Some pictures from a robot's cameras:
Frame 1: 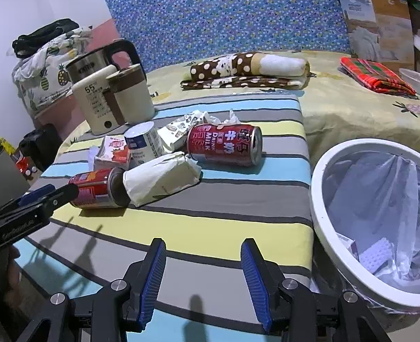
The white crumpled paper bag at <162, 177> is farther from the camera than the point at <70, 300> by 17.8 cm.
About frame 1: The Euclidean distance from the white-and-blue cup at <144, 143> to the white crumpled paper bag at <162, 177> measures 7.3 cm.
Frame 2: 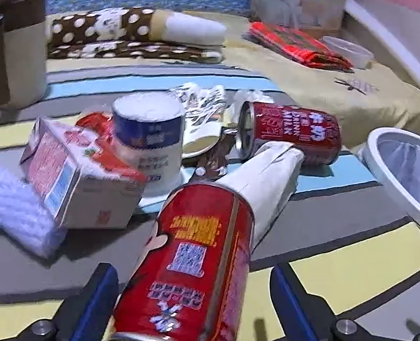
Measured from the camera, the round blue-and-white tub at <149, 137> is 17.7 cm away.
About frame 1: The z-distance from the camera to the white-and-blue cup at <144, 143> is 28.1 cm.
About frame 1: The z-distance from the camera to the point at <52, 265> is 19.2 cm.
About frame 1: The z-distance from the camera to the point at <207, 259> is 17.3 cm.
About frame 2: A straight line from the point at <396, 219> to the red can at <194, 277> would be 20.8 cm long.
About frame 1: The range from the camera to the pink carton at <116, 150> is 29.9 cm.
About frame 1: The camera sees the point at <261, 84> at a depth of 70.9 cm.
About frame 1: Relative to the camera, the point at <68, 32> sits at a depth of 85.5 cm.
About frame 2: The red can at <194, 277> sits 10.4 cm from the camera.
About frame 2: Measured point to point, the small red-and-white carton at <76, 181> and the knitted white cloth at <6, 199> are 5.9 cm apart.
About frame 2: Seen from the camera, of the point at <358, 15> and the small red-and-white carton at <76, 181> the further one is the point at <358, 15>.
